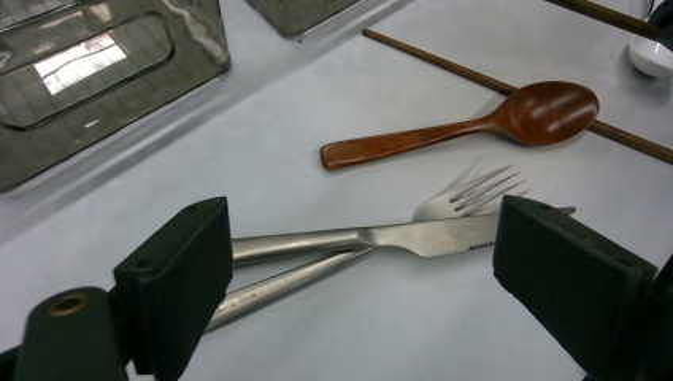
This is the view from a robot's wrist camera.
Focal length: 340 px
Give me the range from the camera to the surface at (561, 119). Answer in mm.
approximately 216 millimeters
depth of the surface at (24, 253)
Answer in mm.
approximately 168 millimeters
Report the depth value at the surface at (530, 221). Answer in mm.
approximately 84 millimeters
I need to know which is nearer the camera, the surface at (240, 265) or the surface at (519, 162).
the surface at (240, 265)
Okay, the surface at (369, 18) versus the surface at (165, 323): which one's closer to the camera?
the surface at (165, 323)
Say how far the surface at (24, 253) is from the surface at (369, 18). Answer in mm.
approximately 254 millimeters
